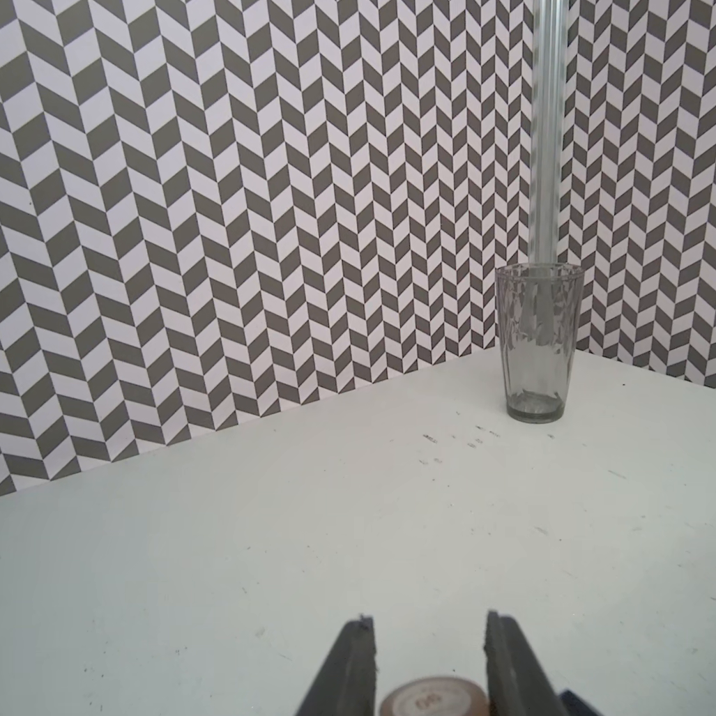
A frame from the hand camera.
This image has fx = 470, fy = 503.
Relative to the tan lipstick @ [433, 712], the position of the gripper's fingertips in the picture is higher.
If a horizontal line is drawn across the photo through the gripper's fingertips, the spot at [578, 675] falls below it.
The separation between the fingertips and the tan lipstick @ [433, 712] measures 2.6 cm.
